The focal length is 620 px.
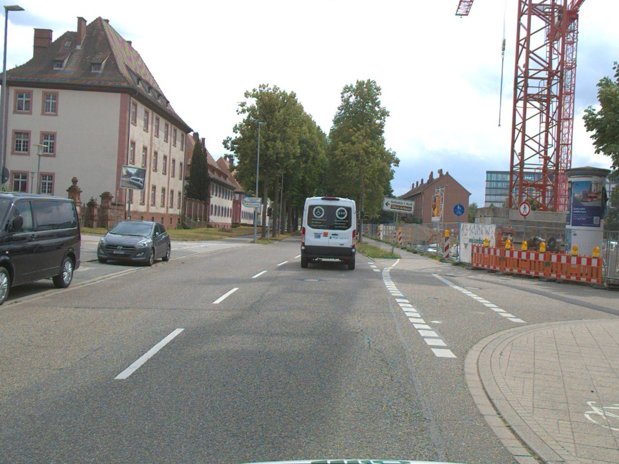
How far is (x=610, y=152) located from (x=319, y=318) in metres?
16.0

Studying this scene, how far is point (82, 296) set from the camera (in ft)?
41.8

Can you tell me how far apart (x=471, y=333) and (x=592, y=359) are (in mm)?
1916

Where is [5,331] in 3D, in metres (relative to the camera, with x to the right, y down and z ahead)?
(-4.14, 1.29, 8.65)

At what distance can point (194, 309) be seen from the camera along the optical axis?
1114 centimetres

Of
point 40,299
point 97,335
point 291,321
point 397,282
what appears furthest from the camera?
point 397,282

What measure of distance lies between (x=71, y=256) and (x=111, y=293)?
1.79 metres

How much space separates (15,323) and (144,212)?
172 feet

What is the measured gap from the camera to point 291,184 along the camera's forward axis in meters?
76.1

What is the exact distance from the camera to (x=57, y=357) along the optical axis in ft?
23.2

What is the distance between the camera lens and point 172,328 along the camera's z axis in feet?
29.7

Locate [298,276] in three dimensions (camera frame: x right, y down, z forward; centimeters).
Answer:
(-34, 126, 1866)

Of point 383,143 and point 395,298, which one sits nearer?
point 395,298

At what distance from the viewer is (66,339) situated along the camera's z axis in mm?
8168

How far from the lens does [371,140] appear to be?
60705 millimetres

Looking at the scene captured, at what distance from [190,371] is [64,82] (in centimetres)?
5253

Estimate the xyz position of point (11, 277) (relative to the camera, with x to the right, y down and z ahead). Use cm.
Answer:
(-547, 79, 1165)

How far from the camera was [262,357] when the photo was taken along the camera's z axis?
7.20 m

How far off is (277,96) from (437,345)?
45011mm

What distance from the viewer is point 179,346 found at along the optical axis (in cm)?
789

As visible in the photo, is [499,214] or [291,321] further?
[499,214]

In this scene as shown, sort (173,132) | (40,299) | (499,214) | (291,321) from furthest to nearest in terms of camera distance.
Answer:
(173,132) > (499,214) > (40,299) > (291,321)
